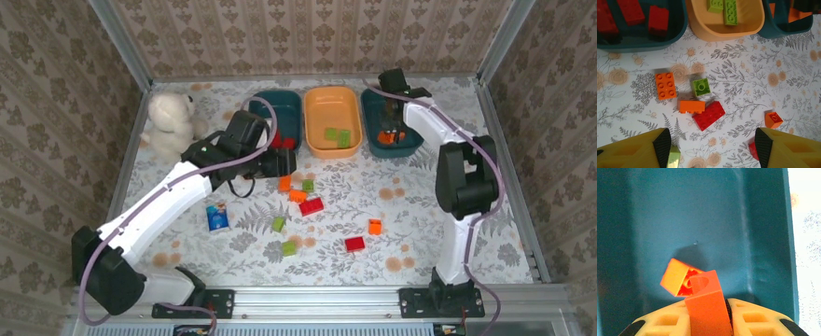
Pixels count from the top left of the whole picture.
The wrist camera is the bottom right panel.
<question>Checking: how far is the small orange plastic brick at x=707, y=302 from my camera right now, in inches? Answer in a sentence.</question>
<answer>The estimated depth of the small orange plastic brick at x=707, y=302 from the camera is 2.6 inches.</answer>
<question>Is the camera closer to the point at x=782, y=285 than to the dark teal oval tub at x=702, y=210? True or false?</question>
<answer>True.</answer>
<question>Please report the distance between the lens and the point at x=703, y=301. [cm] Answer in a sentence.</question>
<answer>From the viewpoint of this photo, the point at x=703, y=301 is 6.6 centimeters away.</answer>
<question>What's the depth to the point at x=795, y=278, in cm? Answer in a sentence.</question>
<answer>The estimated depth of the point at x=795, y=278 from the camera is 12.2 centimeters.</answer>
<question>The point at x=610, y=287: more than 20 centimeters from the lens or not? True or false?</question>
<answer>False.</answer>
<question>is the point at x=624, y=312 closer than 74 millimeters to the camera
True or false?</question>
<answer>False.</answer>
